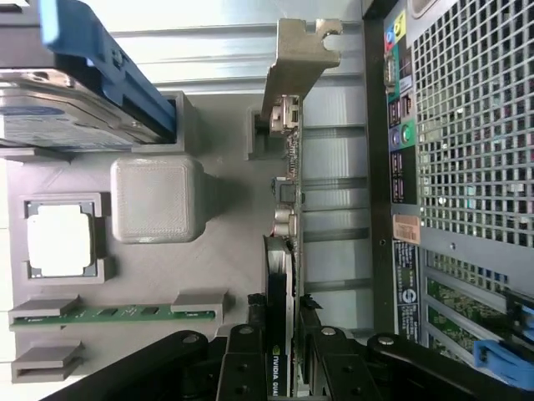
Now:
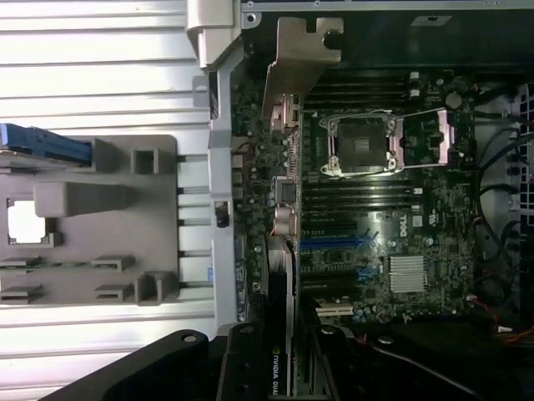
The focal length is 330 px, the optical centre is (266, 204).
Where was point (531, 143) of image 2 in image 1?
out of view
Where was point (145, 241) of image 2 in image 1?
[253, 270]
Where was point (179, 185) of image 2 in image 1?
[307, 176]
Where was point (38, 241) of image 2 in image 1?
[79, 272]
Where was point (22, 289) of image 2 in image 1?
[53, 354]
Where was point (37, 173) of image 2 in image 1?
[76, 159]
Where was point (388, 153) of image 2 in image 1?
out of view
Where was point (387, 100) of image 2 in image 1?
out of view
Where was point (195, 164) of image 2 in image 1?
[333, 142]
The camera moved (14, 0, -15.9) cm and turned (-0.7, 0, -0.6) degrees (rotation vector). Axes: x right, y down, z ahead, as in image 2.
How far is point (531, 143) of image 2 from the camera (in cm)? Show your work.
In image 1: out of view, so can't triangulate
Estimated depth ≈ 33.4 cm
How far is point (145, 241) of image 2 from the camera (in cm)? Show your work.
In image 1: (253, 270)
Lens distortion: small
Without the rotation = (253, 270) rotated by (0.7, 0, 0.6) degrees = (252, 266)
Disparity in x = 252 - 145 = 107 px
Pixels from centre = 252 - 266 = -14 px
Depth = (focal length × move right - pixels from centre × move ahead) / disparity = (330 × 14 - (-14) × (-15.9)) / 107 = (4620 - 222.6) / 107 = 4397.4 / 107 = 41.1 cm
